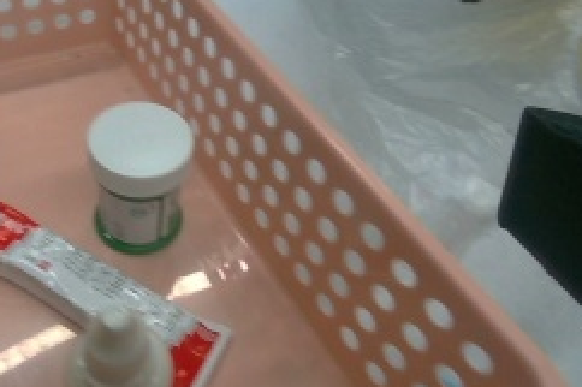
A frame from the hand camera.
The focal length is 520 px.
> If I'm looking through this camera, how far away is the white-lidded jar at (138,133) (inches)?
7.9 inches or so.
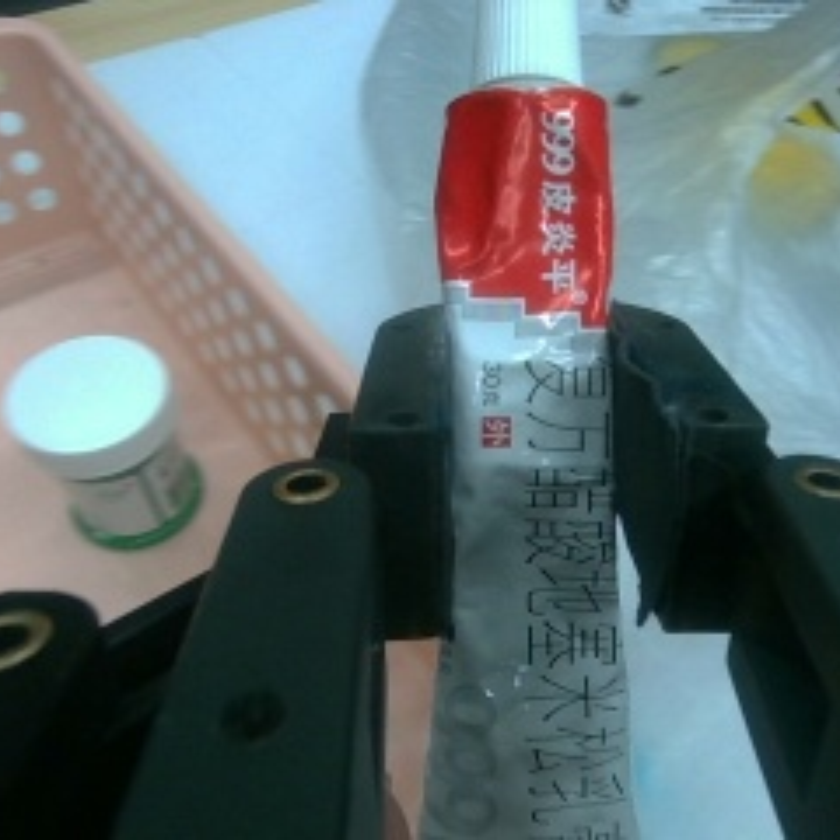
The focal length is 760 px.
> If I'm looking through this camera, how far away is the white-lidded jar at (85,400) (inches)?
7.8 inches or so.
